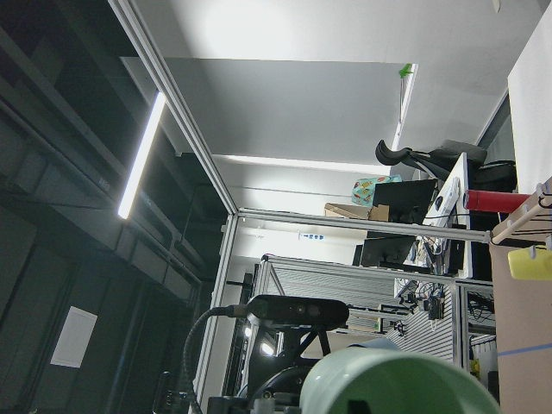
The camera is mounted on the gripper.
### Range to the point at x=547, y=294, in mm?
969

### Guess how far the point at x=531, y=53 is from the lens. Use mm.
1409

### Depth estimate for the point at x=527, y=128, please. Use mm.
1391

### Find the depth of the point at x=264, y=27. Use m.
3.097

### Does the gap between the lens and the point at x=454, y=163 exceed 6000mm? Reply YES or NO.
NO

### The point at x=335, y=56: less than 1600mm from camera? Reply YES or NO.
NO

